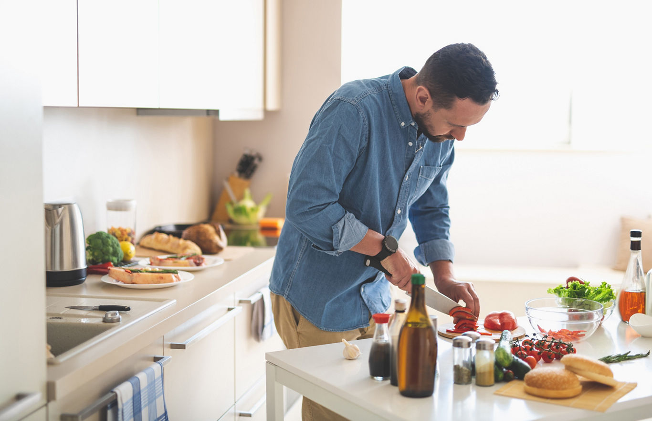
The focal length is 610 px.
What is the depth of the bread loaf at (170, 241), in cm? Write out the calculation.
Edges: (141, 238), (202, 252)
Real size ≈ 26.8 cm
Size in the image = √((202 − 141)² + (252 − 238)²) = 63 px
Depth = focal length × real size ÷ size in the image = 610 × 26.8 ÷ 63 = 259.5 cm
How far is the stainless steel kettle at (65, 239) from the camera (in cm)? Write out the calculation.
Edges: (63, 202), (66, 286)
Real size ≈ 26.0 cm
Size in the image = √((66 − 63)² + (286 − 202)²) = 84 px
Depth = focal length × real size ÷ size in the image = 610 × 26.0 ÷ 84 = 188.8 cm
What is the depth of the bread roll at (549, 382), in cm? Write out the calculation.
Edges: (524, 383), (581, 385)
Real size ≈ 11.5 cm
Size in the image = √((581 − 524)² + (385 − 383)²) = 57 px
Depth = focal length × real size ÷ size in the image = 610 × 11.5 ÷ 57 = 123.1 cm
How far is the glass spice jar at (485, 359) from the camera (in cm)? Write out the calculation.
Edges: (485, 338), (484, 386)
Real size ≈ 9.9 cm
Size in the image = √((485 − 484)² + (386 − 338)²) = 48 px
Depth = focal length × real size ÷ size in the image = 610 × 9.9 ÷ 48 = 125.8 cm
